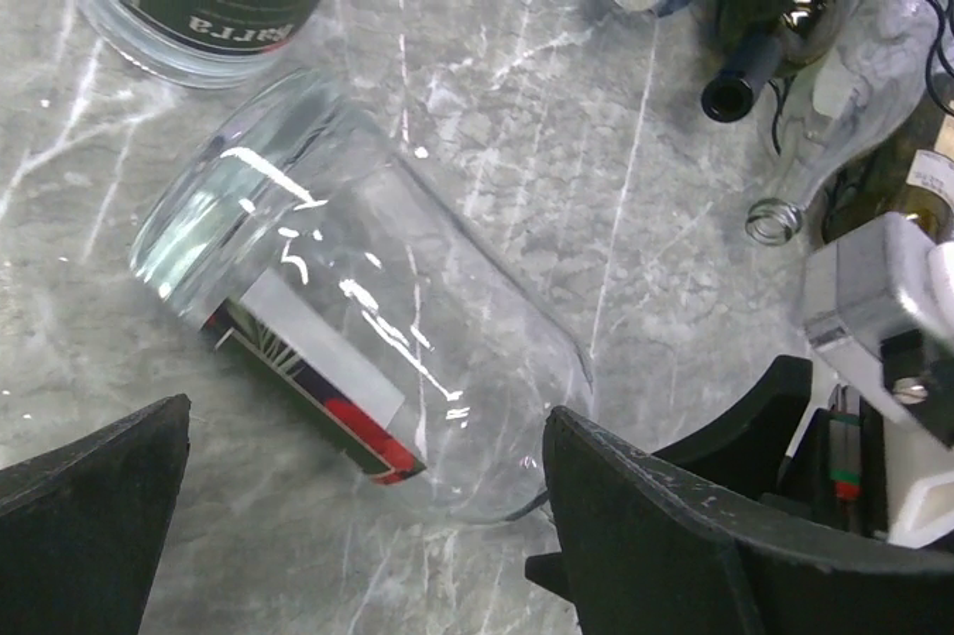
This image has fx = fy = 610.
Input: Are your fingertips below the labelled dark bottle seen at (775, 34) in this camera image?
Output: yes
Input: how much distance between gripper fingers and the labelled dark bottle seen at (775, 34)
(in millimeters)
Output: 394 millimetres
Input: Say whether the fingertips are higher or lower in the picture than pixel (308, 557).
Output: higher
